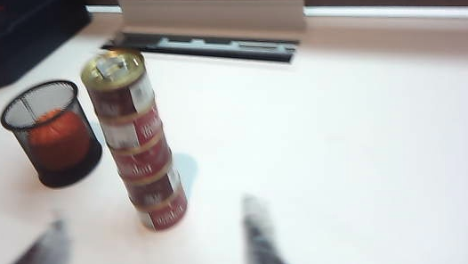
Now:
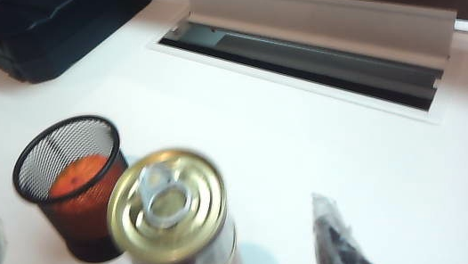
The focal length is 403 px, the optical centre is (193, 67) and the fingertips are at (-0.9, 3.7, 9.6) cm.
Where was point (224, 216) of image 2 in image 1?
[145, 71]
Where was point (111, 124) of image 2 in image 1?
[70, 82]
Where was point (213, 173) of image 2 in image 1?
[138, 56]
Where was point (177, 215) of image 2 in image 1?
[119, 71]
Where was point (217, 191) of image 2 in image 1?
[140, 62]
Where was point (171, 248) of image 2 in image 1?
[116, 83]
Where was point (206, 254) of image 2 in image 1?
[136, 88]
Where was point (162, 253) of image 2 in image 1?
[111, 85]
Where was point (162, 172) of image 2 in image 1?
[109, 59]
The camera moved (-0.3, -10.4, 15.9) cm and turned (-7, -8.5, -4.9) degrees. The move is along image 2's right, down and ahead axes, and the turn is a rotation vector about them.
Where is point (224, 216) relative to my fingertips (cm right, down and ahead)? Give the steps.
In image 1: (145, 71)
Lens distortion: small
With the camera's turn undone = (145, 71) rotated by (7, 8.5, 4.9) degrees = (207, 20)
Shift in y = 20 - 216 = -196 px
Pixels from centre = 20 - 67 = -47 px
Depth = (focal length * move down - pixels from centre * move ahead) / shift = (403 * (-10.4) - (-47) * 15.9) / (-196) = (-4191.2 - (-747.3)) / (-196) = -3443.9 / (-196) = 17.6 cm
Right of the camera = (x - centre x) * depth / focal length = (224 - 193) * 17.6 / 403 = 1.4 cm
Down from the camera = (y - centre y) * depth / focal length = (216 - 67) * 17.6 / 403 = 6.5 cm
From the fingertips = (right, down, depth) - fingertips = (1.4, 6.5, 17.6) - (-0.9, 3.7, 9.6) = (2.3, 2.8, 8.0) cm
Would the fingertips close on that exact spot? no
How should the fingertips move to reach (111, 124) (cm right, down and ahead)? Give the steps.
In image 1: (70, 82)
Lens distortion: small
With the camera's turn undone = (70, 82) rotated by (7, 8.5, 4.9) degrees = (134, 25)
Shift in y = 25 - 124 = -99 px
Pixels from centre = 25 - 67 = -42 px
Depth = (focal length * move down - pixels from centre * move ahead) / shift = (403 * (-10.4) - (-42) * 15.9) / (-99) = (-4191.2 - (-667.8)) / (-99) = -3523.4 / (-99) = 35.6 cm
Right of the camera = (x - centre x) * depth / focal length = (111 - 193) * 35.6 / 403 = -7.2 cm
Down from the camera = (y - centre y) * depth / focal length = (124 - 67) * 35.6 / 403 = 5.0 cm
From the fingertips = (right, down, depth) - fingertips = (-7.2, 5.0, 35.6) - (-0.9, 3.7, 9.6) = (-6.3, 1.3, 26.0) cm
Would the fingertips close on that exact spot? no
